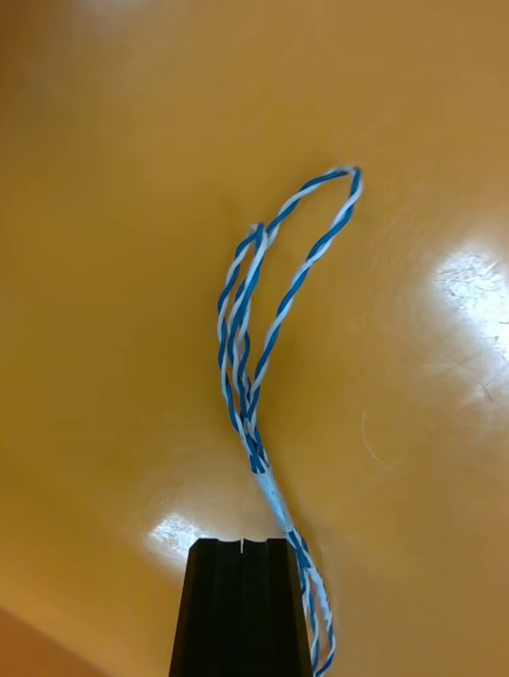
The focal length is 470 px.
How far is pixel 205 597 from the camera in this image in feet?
0.290

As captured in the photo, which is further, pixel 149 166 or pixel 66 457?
pixel 66 457

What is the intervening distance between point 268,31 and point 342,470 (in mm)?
104

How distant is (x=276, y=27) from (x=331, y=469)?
0.340 ft

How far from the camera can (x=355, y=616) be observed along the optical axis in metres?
0.141

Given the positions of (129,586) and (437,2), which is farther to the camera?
(129,586)

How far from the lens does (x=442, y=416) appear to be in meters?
0.118

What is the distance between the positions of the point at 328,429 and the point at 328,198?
0.057m

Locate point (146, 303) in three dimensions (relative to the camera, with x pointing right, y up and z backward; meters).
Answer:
(-0.026, 0.008, -0.110)

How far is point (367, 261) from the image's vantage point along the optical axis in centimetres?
10.6

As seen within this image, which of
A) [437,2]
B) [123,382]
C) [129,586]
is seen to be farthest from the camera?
[129,586]

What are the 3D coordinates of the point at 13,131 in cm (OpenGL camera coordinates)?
(-5.2, 4.5, -9.8)

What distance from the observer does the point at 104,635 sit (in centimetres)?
14.6

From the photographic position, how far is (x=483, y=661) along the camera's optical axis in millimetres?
147

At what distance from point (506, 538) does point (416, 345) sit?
0.065 meters

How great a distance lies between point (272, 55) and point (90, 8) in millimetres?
38

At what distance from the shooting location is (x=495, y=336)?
0.111 m

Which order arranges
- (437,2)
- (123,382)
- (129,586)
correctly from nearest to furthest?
1. (437,2)
2. (123,382)
3. (129,586)

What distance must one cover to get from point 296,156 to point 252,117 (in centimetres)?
1.2

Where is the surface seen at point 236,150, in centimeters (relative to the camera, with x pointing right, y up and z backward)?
(-0.4, 4.0, -9.9)

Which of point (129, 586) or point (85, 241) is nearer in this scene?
point (85, 241)

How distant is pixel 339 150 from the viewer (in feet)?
0.322

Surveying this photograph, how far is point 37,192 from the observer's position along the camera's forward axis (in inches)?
4.02
